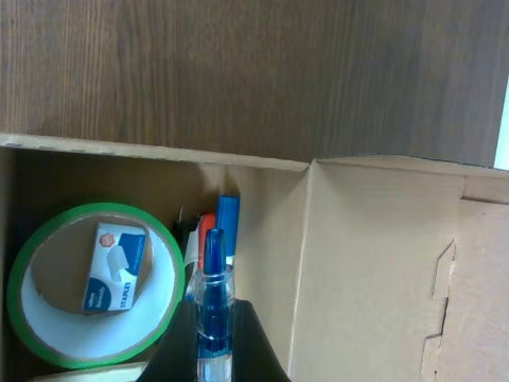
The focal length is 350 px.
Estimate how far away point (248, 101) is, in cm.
26.4
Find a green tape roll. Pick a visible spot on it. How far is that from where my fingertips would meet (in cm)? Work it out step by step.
Where the fingertips would meet: pixel (215, 316), depth ≈ 9.5 cm
Green tape roll: pixel (72, 340), depth ≈ 19.3 cm
Forward = object depth - fingertip depth = 19.3 - 9.5 = 9.8 cm
Right of the fingertips ≈ -8.1 cm
Down from the fingertips ≈ 5.0 cm
Distance = sqrt(forward^2 + right^2 + down^2) = sqrt(9.8^2 + (-8.1)^2 + 5.0^2) = 13.7 cm
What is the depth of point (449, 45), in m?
0.350
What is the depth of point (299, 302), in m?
0.175
